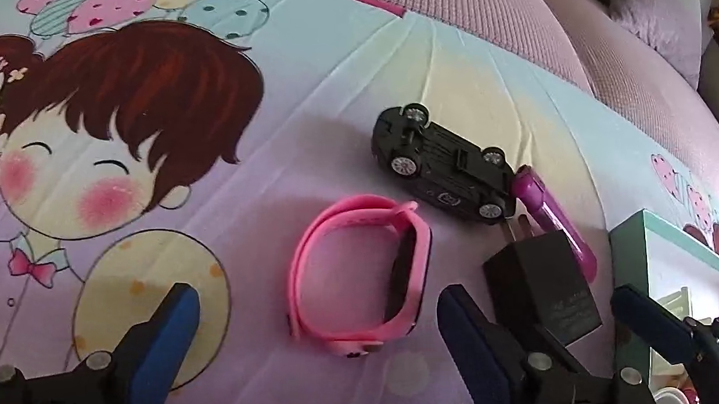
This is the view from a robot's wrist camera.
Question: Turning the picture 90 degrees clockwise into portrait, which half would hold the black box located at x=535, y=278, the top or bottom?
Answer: Bottom

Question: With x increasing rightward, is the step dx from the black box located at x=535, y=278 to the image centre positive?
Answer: No

